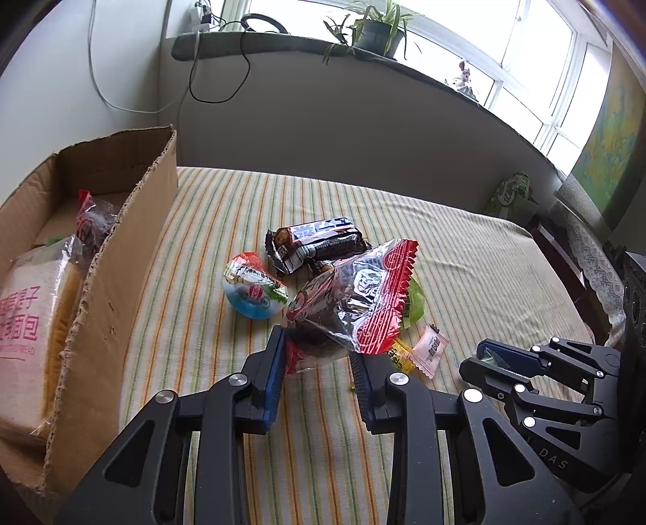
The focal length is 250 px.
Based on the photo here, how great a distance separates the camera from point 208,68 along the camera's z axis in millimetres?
404

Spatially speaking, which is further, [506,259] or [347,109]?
[347,109]

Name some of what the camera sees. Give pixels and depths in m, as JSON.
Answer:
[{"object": "striped cloth", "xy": [464, 263], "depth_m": 0.233}, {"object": "open box", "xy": [120, 259], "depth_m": 0.092}, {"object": "dark cake", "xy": [351, 307], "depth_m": 0.082}, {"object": "round blue-lidded cup", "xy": [252, 287], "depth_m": 0.136}]

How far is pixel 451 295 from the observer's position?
19.7 centimetres

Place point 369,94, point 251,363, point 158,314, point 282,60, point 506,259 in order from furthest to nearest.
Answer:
point 369,94 > point 282,60 > point 506,259 > point 158,314 > point 251,363

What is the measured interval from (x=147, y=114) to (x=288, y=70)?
1.187 feet

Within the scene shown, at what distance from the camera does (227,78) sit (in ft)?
1.423

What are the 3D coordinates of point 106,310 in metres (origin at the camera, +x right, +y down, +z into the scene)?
(-0.091, 0.018, 0.077)

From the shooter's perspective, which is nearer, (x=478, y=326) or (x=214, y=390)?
(x=214, y=390)

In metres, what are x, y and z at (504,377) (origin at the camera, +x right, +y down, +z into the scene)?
(0.114, 0.067, 0.109)

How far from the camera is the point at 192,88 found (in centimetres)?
43.1

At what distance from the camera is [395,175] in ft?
2.241

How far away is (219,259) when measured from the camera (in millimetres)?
166

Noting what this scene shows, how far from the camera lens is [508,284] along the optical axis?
0.233m

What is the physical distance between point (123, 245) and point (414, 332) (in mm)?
186

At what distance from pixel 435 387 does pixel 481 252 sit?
0.201m

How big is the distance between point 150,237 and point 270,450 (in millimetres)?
148

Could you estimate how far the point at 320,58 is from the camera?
426 mm
